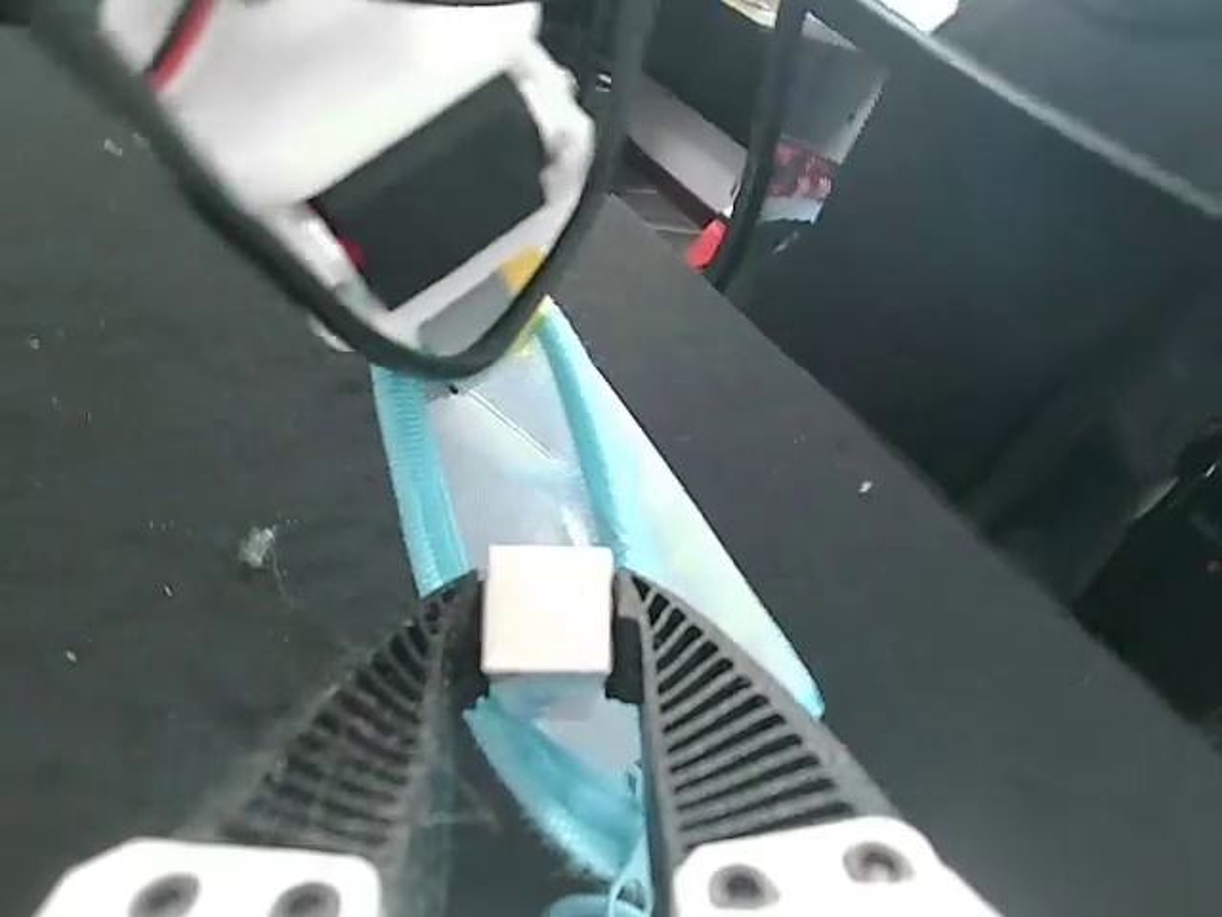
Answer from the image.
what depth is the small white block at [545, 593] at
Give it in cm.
12.4
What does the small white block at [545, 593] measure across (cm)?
1.8
